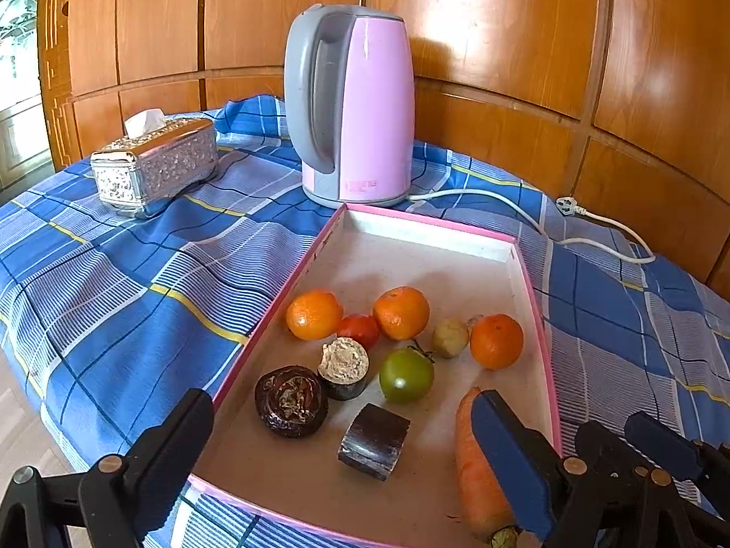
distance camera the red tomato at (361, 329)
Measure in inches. 8.7 in
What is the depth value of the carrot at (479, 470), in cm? 14.0 cm
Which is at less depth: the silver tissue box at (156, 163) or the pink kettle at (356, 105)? the pink kettle
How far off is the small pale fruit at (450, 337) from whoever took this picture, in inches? 8.9 in
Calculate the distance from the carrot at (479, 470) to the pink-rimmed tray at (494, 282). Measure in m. 0.210 m
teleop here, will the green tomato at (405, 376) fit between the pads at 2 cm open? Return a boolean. false
